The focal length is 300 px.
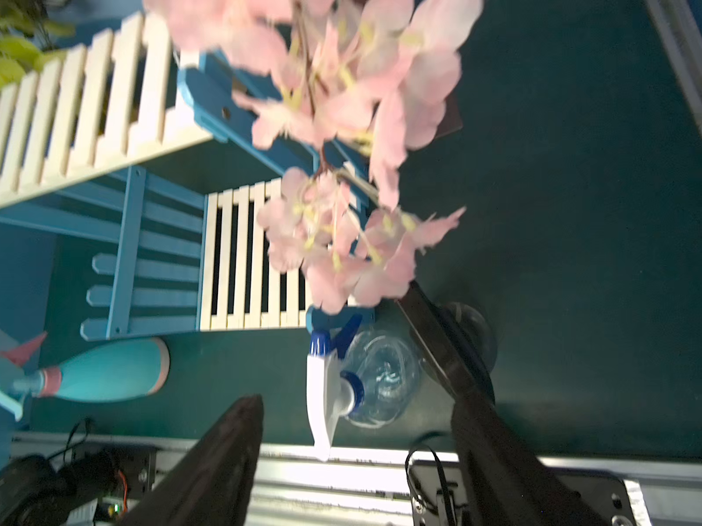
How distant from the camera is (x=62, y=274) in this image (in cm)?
65.8

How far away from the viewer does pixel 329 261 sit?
0.147 meters

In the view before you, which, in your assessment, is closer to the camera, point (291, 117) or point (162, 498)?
point (162, 498)

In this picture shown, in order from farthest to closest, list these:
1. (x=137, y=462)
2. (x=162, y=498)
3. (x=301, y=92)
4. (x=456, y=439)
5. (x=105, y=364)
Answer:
(x=137, y=462) → (x=105, y=364) → (x=301, y=92) → (x=456, y=439) → (x=162, y=498)

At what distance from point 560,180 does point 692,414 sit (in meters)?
0.236

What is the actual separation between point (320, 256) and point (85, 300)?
712 mm

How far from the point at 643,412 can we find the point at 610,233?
163mm

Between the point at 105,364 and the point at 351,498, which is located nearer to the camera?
the point at 351,498

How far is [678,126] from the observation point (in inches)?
12.11

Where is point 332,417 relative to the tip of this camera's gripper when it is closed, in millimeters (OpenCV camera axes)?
(-14, 60, 129)

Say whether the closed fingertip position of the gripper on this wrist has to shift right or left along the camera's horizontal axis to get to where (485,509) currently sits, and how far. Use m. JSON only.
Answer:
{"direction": "right", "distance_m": 0.030}

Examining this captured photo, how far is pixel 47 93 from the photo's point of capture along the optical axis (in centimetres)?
22.8

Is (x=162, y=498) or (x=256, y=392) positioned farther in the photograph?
(x=256, y=392)

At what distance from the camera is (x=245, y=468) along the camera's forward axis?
8.8 centimetres

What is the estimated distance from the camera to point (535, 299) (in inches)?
12.91

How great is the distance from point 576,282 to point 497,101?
230mm

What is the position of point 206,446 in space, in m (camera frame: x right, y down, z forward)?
(-0.037, 0.044, 0.076)

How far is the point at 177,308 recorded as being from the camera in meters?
0.474

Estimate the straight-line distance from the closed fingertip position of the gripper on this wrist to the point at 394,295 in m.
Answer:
0.051

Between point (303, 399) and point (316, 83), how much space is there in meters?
0.376

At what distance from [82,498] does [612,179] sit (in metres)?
0.828

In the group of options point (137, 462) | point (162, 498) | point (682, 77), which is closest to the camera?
point (162, 498)

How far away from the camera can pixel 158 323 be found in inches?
16.75

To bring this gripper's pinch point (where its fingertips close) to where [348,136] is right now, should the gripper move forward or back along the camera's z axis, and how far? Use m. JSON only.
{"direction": "forward", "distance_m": 0.024}

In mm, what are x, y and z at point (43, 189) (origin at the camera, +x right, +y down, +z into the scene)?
(-234, -52, 221)

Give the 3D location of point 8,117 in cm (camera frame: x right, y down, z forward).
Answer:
(-30.9, -12.2, 26.1)

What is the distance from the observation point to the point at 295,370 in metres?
0.415
